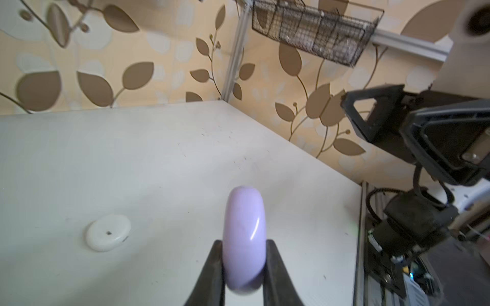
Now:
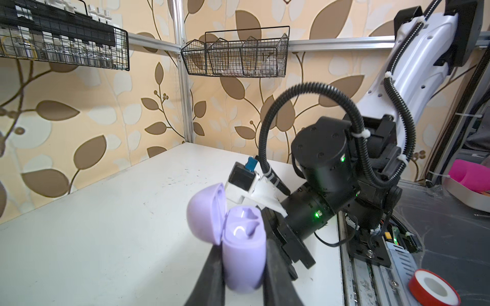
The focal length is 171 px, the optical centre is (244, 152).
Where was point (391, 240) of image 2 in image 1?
[408, 274]
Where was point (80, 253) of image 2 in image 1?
[117, 166]
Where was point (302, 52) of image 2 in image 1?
[384, 47]
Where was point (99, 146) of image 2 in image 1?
[147, 72]
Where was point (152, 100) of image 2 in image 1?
[206, 44]
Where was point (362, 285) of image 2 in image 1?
[372, 303]
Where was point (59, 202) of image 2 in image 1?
[103, 112]
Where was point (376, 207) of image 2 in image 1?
[411, 238]
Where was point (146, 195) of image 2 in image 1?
[180, 136]
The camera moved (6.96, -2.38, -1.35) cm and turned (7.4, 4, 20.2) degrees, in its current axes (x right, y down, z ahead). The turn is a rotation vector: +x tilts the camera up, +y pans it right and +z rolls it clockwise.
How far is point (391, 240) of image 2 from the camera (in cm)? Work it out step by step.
Same point in image 1: (408, 274)
Lens distortion: small, but non-square pixels can throw off triangulation
Depth by eye ≈ 36.7 cm
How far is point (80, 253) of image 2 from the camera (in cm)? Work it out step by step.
Same point in image 1: (117, 166)
Lens distortion: small, but non-square pixels can throw off triangulation
Depth by eye ≈ 32.5 cm
